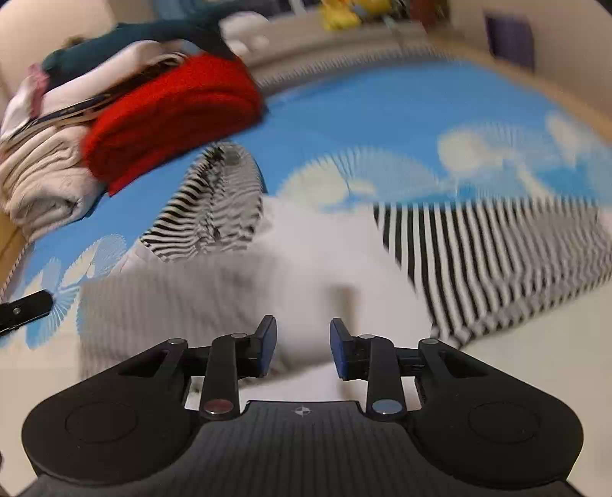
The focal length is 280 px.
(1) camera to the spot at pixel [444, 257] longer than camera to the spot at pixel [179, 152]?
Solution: No.
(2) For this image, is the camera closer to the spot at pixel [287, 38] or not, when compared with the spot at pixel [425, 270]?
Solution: No.
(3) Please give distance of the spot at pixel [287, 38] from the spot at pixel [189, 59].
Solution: 58.3 centimetres.
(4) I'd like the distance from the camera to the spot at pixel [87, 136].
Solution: 68.8 centimetres.
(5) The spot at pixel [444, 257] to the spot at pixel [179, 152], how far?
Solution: 78.6 centimetres.
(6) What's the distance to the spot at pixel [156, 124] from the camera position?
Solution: 64.9 centimetres.
